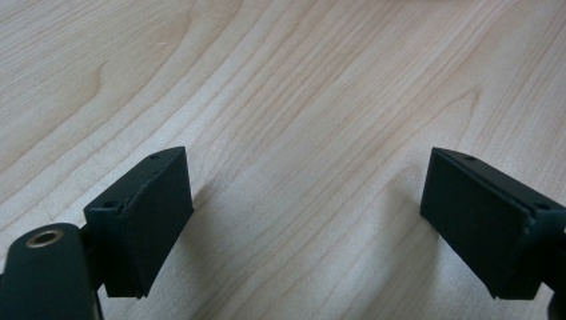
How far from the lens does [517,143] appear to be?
119mm

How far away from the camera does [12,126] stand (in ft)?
0.41

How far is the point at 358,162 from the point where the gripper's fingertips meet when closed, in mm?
21

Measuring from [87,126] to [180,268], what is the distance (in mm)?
76

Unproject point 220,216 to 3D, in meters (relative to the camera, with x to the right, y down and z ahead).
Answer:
(-0.023, 0.021, 0.106)

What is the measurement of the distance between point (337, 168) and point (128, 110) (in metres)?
0.09

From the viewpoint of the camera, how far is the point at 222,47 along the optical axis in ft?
0.47

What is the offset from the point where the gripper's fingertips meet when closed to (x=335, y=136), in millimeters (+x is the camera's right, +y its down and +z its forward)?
(12, -17, 7)

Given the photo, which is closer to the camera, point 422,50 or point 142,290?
point 142,290

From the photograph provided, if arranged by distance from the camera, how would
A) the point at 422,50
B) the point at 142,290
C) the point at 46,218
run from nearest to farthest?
the point at 142,290 < the point at 46,218 < the point at 422,50

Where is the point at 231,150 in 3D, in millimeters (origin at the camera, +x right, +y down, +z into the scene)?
(-21, -4, 118)

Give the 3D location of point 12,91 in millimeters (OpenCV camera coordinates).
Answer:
(-125, -32, 133)

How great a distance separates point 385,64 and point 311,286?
10.5 centimetres

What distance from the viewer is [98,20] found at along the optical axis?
153 millimetres

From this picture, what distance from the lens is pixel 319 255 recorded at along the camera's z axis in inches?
3.89

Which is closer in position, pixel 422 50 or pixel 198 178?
pixel 198 178

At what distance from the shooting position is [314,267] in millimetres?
97

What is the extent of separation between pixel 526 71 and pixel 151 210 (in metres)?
0.17

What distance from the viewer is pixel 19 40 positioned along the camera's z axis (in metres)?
0.15

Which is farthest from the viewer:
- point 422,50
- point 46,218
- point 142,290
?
point 422,50

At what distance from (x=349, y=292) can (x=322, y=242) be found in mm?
18

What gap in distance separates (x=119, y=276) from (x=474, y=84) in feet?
0.51

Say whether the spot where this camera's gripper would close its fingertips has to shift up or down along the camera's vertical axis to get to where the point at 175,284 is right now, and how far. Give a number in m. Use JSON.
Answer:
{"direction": "down", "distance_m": 0.034}

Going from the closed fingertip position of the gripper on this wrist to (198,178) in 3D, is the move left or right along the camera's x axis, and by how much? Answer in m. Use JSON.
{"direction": "left", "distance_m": 0.043}

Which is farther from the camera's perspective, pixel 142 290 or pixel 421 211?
pixel 421 211

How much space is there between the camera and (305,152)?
11.7cm

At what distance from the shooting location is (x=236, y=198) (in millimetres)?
109
